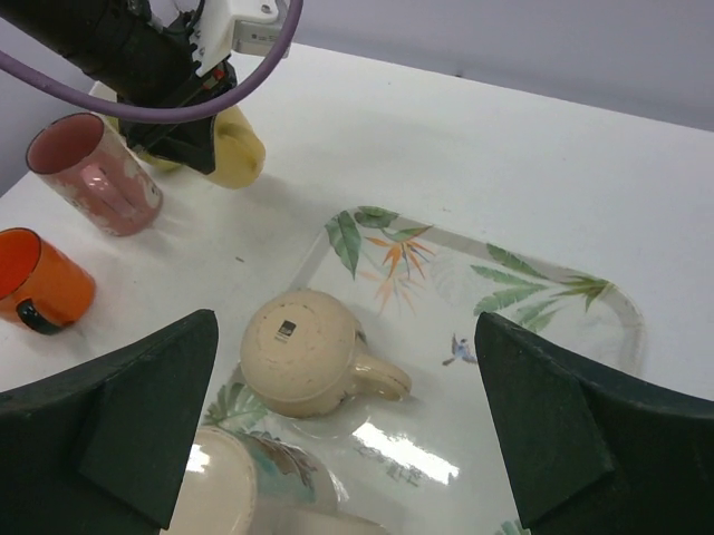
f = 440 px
From where the camera stands, is the point at (279, 216) or the point at (556, 493) closer? Reply in plain English.
Between the point at (279, 216) and the point at (556, 493), the lens is nearest to the point at (556, 493).
Which object, the point at (522, 431) or the point at (510, 499), has more distance to the camera? Reply in plain English.
Given the point at (522, 431) and the point at (510, 499), the farther one from the lens is the point at (510, 499).
Where along the depth axis is the point at (559, 326), counting from the camera? Reply in plain English.
In this image, the depth of the point at (559, 326) is roughly 0.383 m.
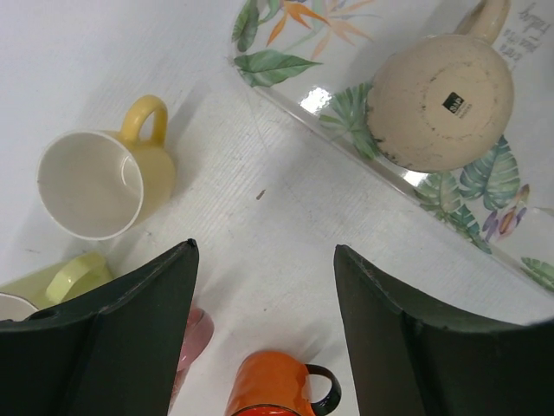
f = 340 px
From where the camera stands, is the point at (418, 392) or the point at (338, 18) closer? Reply in plain English.
Between the point at (418, 392) and the point at (338, 18), the lens is nearest to the point at (418, 392).
Where along the depth axis is the point at (398, 331), counting from the camera? Reply in plain English.
In this image, the depth of the point at (398, 331) is roughly 0.070 m.
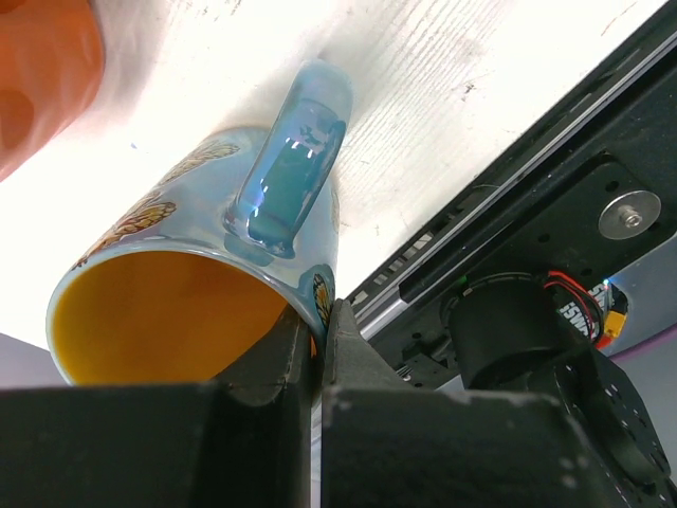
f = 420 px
From where the camera stands, is the point at (17, 156) or the point at (586, 139) closer? Reply in plain English.
Between the point at (17, 156) and the point at (586, 139), the lens is nearest to the point at (17, 156).
Where along the depth axis is the point at (104, 64), counting from the camera? Reply in plain English.
In this image, the depth of the point at (104, 64) is roughly 0.177 m.
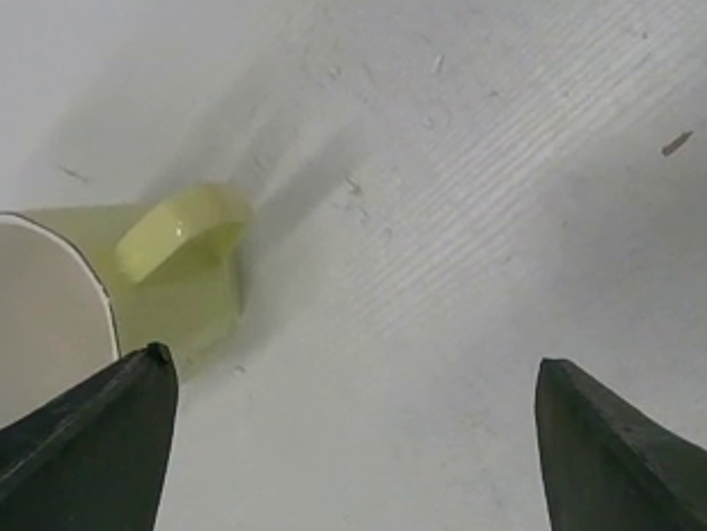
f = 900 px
From where the camera stands, is the point at (280, 438) or the point at (17, 303) closer? Reply in plain English.
Between the point at (280, 438) and the point at (17, 303), the lens is nearest to the point at (17, 303).
Where along the depth axis is the point at (115, 447), counting from the camera? Reply in plain English.
In this image, the depth of the point at (115, 447) is roughly 0.120 m.
